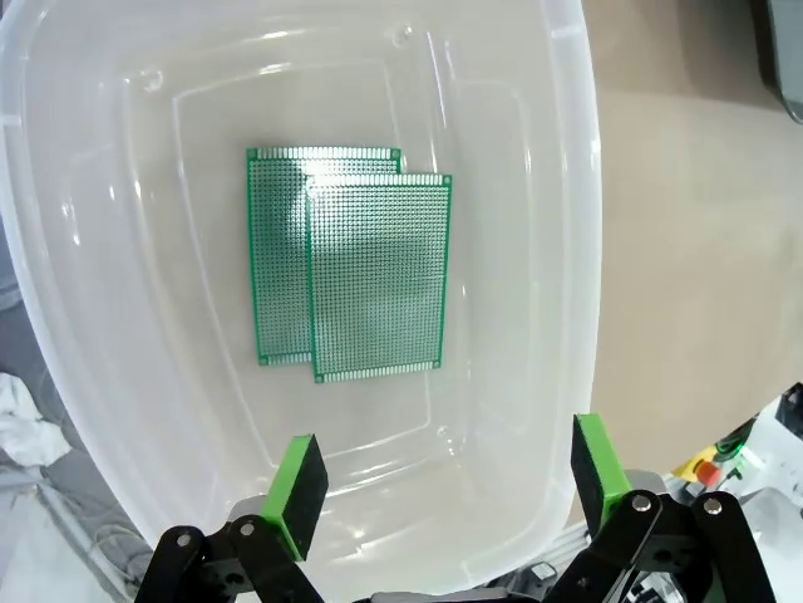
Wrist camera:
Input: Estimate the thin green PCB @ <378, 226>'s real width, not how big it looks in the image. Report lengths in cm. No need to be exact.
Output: Approximately 8 cm
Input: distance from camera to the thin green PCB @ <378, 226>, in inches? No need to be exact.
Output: Approximately 10 in
